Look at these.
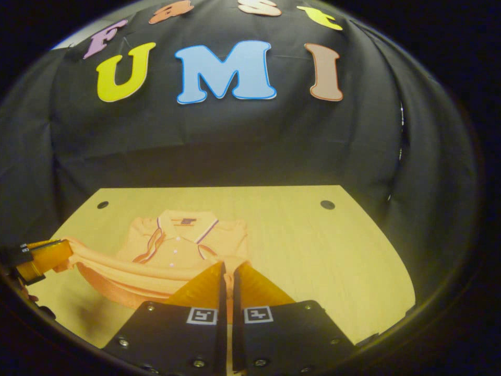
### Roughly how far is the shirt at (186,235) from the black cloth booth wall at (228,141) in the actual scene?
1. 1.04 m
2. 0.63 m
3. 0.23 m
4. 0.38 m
4

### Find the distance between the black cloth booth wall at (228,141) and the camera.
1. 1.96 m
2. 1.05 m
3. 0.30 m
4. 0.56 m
4

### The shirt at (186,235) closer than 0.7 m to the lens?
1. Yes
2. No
1

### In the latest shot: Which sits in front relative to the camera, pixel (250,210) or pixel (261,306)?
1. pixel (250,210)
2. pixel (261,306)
2

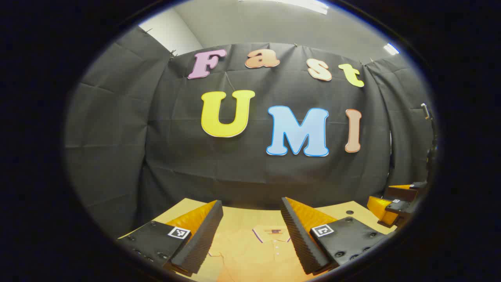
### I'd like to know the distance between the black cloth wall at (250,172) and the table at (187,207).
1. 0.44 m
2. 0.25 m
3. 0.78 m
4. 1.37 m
1

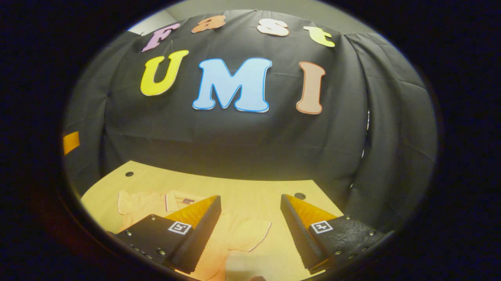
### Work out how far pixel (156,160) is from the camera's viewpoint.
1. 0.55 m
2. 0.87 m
1

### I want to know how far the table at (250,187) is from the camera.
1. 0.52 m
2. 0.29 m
1

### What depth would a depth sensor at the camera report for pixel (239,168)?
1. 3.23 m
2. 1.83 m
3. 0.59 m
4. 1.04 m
3

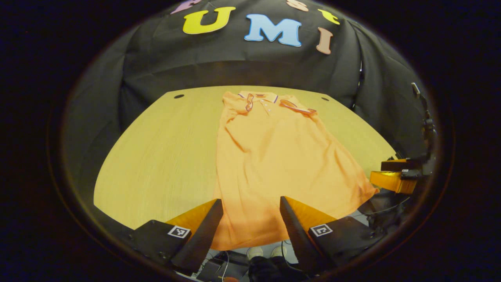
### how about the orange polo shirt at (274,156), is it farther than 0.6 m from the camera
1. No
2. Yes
1

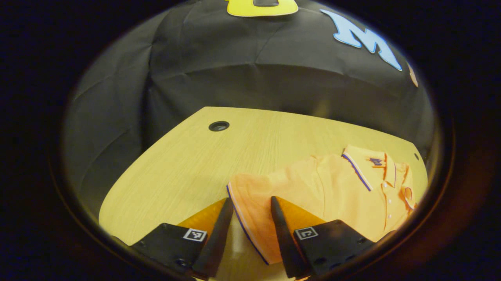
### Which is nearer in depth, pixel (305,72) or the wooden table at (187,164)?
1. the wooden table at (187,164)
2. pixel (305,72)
1

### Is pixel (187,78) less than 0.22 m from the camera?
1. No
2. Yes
1

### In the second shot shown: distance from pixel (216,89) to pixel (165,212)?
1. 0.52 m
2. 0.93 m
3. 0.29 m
2

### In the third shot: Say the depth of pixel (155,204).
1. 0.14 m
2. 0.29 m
2

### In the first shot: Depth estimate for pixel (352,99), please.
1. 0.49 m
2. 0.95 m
1

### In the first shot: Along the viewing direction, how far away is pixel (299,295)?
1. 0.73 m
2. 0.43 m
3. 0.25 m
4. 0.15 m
3

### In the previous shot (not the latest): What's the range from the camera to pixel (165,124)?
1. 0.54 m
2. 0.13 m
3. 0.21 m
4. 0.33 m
4

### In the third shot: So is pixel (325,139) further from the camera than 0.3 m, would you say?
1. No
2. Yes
2

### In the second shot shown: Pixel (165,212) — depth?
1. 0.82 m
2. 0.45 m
2

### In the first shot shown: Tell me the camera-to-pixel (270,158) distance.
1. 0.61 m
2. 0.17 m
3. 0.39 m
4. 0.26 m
1

